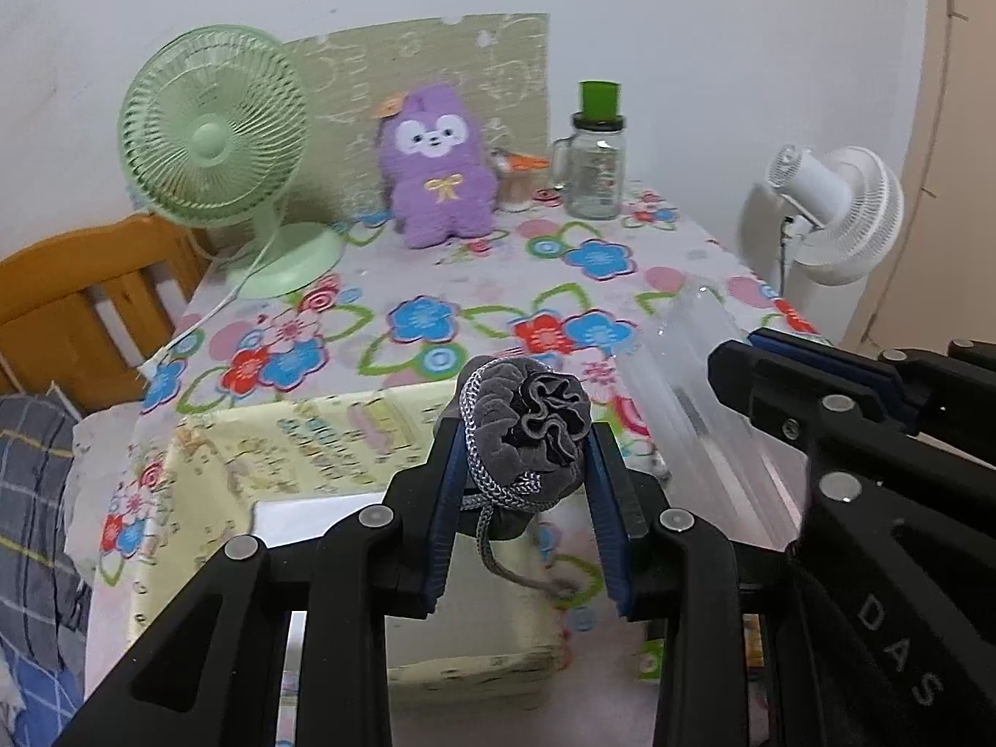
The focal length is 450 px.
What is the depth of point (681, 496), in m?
0.142
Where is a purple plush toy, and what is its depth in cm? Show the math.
Position in the image: (440, 181)
Edges: (386, 178), (483, 153)
Size in the image = √((483 − 386)² + (178 − 153)²) = 100 px
Physical size ≈ 12.9 cm
Depth = focal length × physical size ÷ size in the image = 450 × 12.9 ÷ 100 = 58.0 cm
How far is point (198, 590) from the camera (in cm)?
5.1
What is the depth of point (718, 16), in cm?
60.2
